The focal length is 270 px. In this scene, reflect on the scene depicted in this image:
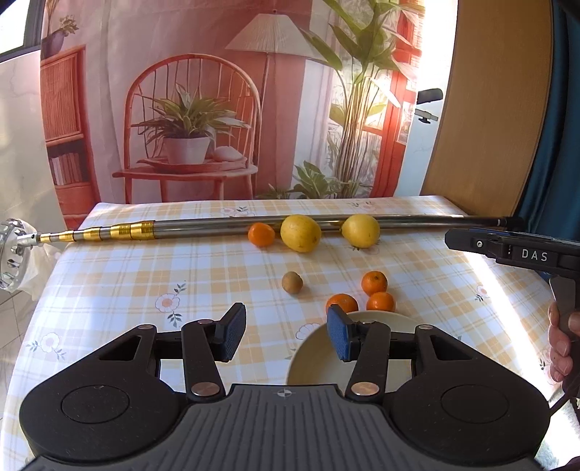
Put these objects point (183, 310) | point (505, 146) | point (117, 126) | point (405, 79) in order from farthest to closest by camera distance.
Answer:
point (405, 79) > point (117, 126) > point (505, 146) > point (183, 310)

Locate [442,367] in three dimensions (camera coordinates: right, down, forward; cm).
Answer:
(4.5, 3.5, 6.2)

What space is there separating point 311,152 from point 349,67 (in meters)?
0.30

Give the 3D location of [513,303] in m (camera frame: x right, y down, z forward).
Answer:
(0.396, 0.102, 0.337)

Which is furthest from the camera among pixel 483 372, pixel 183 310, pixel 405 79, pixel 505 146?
pixel 405 79

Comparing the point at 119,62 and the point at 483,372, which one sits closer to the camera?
the point at 483,372

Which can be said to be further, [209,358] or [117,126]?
[117,126]

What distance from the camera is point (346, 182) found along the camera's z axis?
2.852 feet

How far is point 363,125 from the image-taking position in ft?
2.50

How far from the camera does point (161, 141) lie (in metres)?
0.70

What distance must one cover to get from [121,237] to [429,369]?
0.44m

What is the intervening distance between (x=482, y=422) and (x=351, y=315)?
246 mm

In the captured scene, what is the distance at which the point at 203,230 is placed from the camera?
410mm

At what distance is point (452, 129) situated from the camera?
62.1 centimetres

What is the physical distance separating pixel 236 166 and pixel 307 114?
0.26m

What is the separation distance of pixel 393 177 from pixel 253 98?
536 millimetres

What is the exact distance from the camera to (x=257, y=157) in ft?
2.60

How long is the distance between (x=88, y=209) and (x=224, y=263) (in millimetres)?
710

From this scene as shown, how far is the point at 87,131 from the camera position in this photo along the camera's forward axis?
609mm

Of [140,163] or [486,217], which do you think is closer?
[486,217]

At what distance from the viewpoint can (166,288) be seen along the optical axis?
12.62 inches

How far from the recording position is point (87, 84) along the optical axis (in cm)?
52.6

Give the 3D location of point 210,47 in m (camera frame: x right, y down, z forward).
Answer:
(-0.197, -0.527, 0.563)
